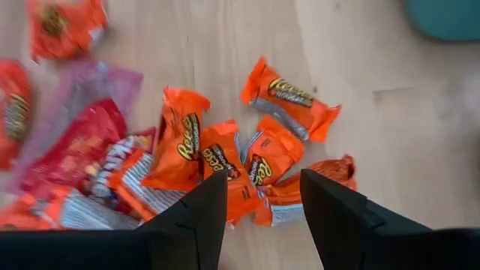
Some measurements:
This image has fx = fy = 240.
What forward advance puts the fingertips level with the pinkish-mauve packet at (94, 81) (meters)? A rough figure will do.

0.10 m

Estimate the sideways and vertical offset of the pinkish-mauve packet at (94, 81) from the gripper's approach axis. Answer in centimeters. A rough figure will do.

left 13 cm / up 3 cm

